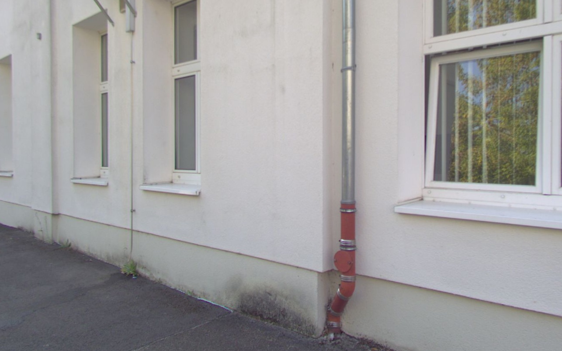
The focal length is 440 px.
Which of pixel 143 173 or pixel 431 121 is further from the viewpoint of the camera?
pixel 143 173

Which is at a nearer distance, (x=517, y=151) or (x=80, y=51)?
(x=517, y=151)

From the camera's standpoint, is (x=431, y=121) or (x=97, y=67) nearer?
(x=431, y=121)

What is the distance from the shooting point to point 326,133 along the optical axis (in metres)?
3.42

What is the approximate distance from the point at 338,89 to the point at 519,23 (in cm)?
137

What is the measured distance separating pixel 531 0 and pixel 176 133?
13.4 feet

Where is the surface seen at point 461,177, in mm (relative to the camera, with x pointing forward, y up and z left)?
(3225, -17, -1364)

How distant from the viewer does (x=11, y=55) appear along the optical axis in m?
9.32

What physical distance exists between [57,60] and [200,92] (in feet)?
10.8

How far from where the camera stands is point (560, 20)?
270 cm

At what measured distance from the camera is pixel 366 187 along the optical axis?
10.9 feet

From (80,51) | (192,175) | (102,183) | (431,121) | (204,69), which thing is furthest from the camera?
(80,51)

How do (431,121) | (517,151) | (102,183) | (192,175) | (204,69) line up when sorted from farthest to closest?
(102,183) > (192,175) > (204,69) > (431,121) > (517,151)

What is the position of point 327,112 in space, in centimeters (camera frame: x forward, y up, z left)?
(342, 48, -37)

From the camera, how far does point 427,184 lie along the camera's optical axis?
131 inches

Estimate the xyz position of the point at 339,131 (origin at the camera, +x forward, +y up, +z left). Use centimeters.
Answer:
(352, 35, -48)

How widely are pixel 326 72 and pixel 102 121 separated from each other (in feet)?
15.3

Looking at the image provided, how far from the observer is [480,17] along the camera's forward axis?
3.06 metres

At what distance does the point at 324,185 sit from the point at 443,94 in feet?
3.90

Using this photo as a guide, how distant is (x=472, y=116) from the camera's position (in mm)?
3361

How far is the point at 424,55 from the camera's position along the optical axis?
10.8 feet

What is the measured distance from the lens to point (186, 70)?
224 inches

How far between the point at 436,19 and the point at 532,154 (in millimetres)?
1207
